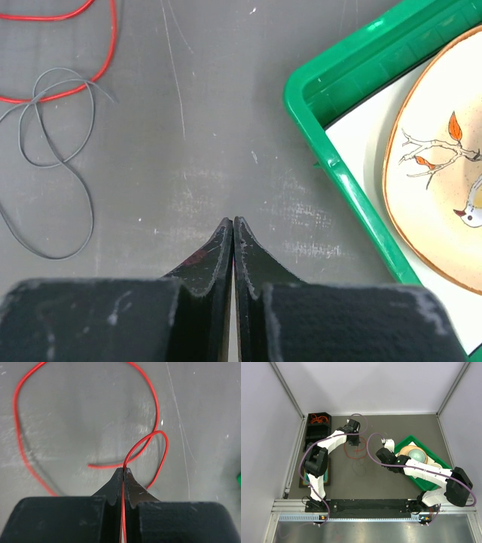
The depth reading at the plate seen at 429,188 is 22.5 centimetres.
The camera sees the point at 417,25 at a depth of 22.8 centimetres.
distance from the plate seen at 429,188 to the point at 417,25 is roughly 12.8 centimetres
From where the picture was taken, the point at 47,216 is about 25.2 centimetres away.
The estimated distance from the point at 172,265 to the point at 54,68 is 19.4 centimetres.
